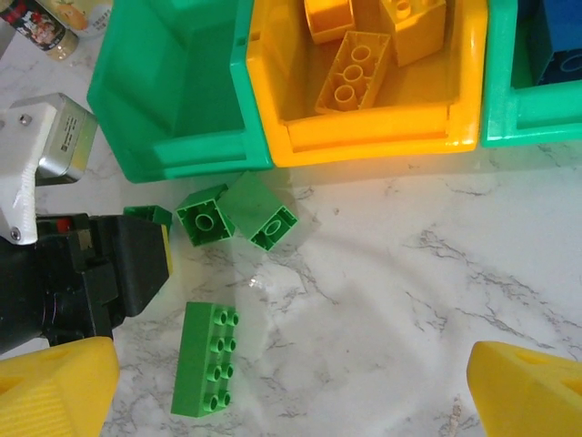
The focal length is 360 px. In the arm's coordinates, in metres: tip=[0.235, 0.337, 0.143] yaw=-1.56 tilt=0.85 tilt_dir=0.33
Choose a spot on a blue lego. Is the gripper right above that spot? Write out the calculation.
Blue lego: pixel (559, 45)
Spot straight below the gripper: (370, 358)
Gap right in the image ≈ 0.118 m
Gap up in the image ≈ 0.156 m
Image right, in the arm's axes = (cos(yaw), sin(yaw)) = (cos(-1.56), sin(-1.56)) = (0.011, -1.000)
Image up, in the arm's axes = (-sin(yaw), cos(yaw)) = (1.000, 0.011)
Move = gap right × image right + gap up × image up = 0.118 × (0.011, -1.000) + 0.156 × (1.000, 0.011) = (0.157, -0.116) m
Goal = tip + move = (0.235, 0.337) + (0.157, -0.116) = (0.392, 0.221) m
Length of the move = √(0.157² + (-0.116)²) = 0.195 m
Lined up (within 0.02 m)? 0.195 ≥ 0.02, so no
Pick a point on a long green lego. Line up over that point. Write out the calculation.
Long green lego: pixel (205, 360)
Spot straight below the gripper: (370, 358)
Gap right in the image ≈ -0.089 m
Gap up in the image ≈ -0.001 m
Image right, in the arm's axes = (cos(yaw), sin(yaw)) = (cos(-1.56), sin(-1.56)) = (0.011, -1.000)
Image up, in the arm's axes = (-sin(yaw), cos(yaw)) = (1.000, 0.011)
Move = gap right × image right + gap up × image up = -0.089 × (0.011, -1.000) + (-0.001) × (1.000, 0.011) = (-0.002, 0.089) m
Goal = tip + move = (0.235, 0.337) + (-0.002, 0.089) = (0.233, 0.426) m
Length of the move = √((-0.002)² + 0.089²) = 0.089 m
Lined up before the move (within 0.02 m)? 0.089 ≥ 0.02, so no
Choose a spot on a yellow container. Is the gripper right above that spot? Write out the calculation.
Yellow container: pixel (365, 132)
Spot straight below the gripper: (370, 358)
Gap right in the image ≈ 0.013 m
Gap up in the image ≈ 0.122 m
Image right, in the arm's axes = (cos(yaw), sin(yaw)) = (cos(-1.56), sin(-1.56)) = (0.011, -1.000)
Image up, in the arm's axes = (-sin(yaw), cos(yaw)) = (1.000, 0.011)
Move = gap right × image right + gap up × image up = 0.013 × (0.011, -1.000) + 0.122 × (1.000, 0.011) = (0.122, -0.012) m
Goal = tip + move = (0.235, 0.337) + (0.122, -0.012) = (0.357, 0.325) m
Length of the move = √(0.122² + (-0.012)²) = 0.123 m
Lined up (within 0.02 m)? 0.123 ≥ 0.02, so no
